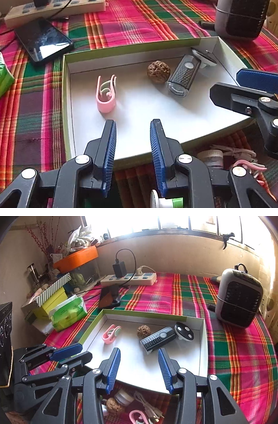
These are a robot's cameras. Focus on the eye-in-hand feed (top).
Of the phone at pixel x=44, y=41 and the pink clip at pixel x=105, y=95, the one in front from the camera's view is the pink clip.
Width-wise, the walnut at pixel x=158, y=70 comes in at 31 mm.
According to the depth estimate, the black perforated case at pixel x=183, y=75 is 217 mm from the camera.
